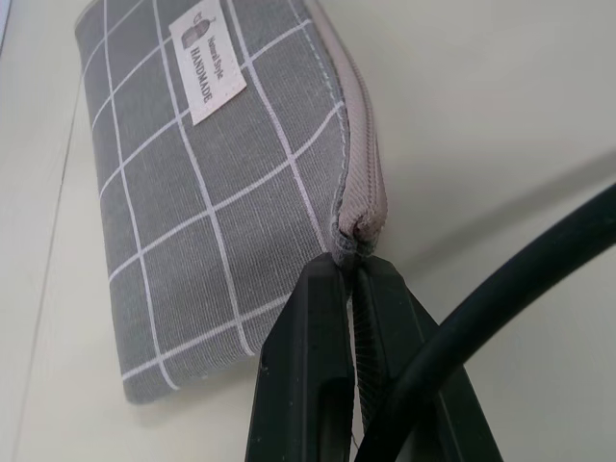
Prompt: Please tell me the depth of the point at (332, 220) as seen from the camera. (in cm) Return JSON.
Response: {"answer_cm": 8.8}

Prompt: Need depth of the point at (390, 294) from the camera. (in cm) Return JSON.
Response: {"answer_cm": 7.3}

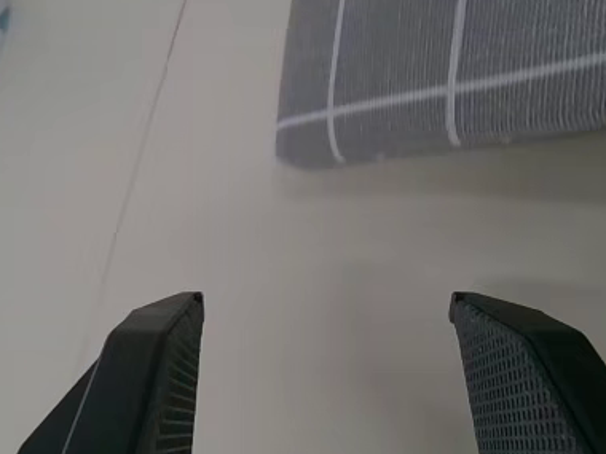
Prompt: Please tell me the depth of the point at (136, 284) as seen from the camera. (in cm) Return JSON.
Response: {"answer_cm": 23.4}

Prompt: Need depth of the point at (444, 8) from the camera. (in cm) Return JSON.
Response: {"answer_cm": 13.4}

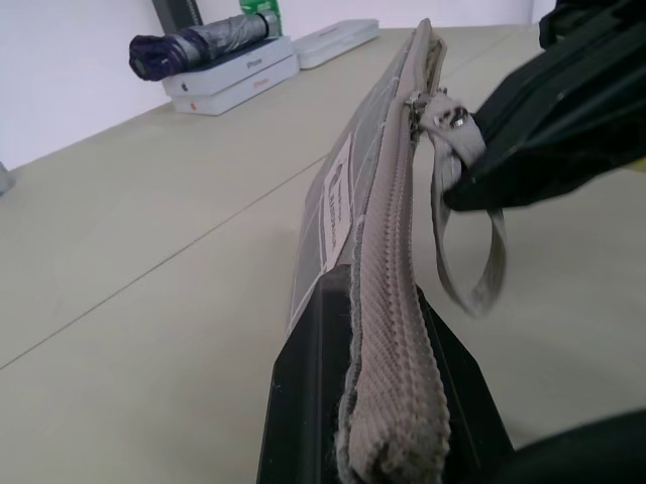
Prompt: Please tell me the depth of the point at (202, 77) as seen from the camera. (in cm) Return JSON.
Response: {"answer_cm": 50.5}

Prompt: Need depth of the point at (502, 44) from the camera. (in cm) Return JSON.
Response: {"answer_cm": 53.3}

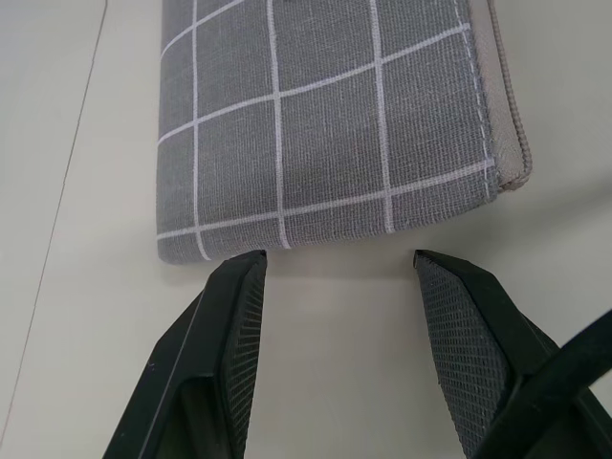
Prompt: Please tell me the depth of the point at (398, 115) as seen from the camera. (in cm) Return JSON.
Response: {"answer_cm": 9.1}

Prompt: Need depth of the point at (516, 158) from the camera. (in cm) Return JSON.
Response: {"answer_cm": 7.7}

